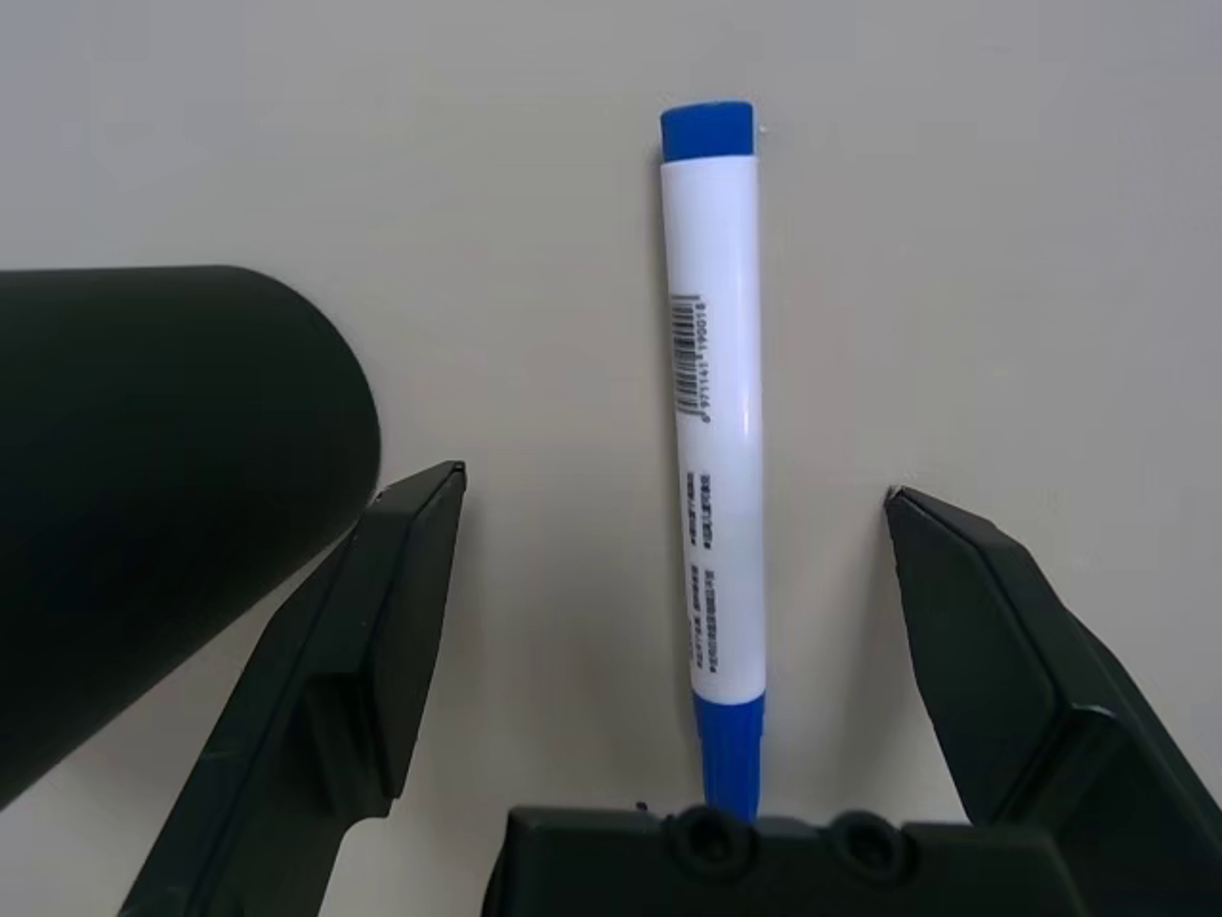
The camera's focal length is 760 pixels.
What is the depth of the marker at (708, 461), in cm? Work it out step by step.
Actual span ~ 1.5 cm
Edge pixels: (679, 462), (761, 460)
Span in the image = sqrt((761 - 679)**2 + (462 - 460)**2) = 82 px
Depth = focal length * actual span / span in the image = 760 * 1.5 / 82 = 13.9 cm
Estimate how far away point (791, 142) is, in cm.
12.5
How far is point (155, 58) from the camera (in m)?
0.148
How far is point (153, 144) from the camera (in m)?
0.154
